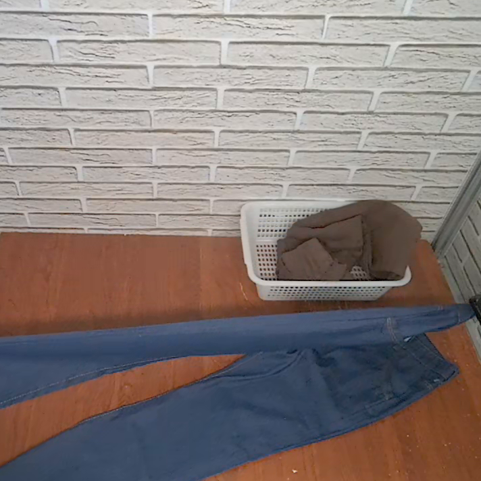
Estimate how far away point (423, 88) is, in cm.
98.0
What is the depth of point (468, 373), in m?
1.024
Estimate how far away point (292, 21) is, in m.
0.876
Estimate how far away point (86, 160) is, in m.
1.104
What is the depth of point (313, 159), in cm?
110.8
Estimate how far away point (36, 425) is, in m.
0.933
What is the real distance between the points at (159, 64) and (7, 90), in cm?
31.2
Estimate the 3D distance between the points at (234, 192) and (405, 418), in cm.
61.7
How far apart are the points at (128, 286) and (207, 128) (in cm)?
39.6
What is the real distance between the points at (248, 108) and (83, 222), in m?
0.493
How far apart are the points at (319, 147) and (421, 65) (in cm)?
24.2
